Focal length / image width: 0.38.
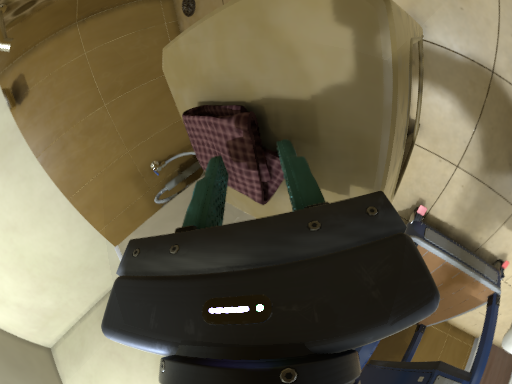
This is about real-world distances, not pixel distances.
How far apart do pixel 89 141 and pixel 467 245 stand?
1.77 meters

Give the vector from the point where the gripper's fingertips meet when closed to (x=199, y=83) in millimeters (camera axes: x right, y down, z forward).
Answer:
(-58, -93, 34)

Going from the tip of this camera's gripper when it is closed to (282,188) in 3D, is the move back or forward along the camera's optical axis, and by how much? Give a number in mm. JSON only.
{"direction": "forward", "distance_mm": 54}

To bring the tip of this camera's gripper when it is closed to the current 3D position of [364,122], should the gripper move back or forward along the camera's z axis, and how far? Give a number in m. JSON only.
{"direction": "back", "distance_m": 0.050}

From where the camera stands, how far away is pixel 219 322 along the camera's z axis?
1.62 inches

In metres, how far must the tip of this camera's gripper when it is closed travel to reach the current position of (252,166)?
0.01

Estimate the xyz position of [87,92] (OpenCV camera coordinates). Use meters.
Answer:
(-0.808, -0.477, 0.595)

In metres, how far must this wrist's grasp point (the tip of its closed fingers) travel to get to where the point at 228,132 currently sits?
0.03

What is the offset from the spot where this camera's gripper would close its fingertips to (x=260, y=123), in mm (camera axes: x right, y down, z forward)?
(7, -35, 14)

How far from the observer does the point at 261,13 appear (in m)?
0.09

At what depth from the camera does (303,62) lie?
101 mm

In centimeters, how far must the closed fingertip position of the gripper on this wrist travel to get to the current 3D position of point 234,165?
3.0

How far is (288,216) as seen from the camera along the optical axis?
2.58 inches

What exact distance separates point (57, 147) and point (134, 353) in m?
1.31

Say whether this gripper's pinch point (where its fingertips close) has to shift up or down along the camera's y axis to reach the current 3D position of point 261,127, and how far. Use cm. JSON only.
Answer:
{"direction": "up", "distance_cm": 3.2}

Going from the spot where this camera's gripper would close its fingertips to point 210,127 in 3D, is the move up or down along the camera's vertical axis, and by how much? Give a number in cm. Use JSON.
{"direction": "up", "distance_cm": 3.2}

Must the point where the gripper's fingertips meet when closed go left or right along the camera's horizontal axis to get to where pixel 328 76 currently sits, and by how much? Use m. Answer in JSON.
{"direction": "right", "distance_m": 0.047}

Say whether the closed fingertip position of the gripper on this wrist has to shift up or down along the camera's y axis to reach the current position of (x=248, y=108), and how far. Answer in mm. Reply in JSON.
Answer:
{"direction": "up", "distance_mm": 48}

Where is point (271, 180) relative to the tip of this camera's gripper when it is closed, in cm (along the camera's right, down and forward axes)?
(1.9, 1.5, 4.2)

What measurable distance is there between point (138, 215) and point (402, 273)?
1379mm
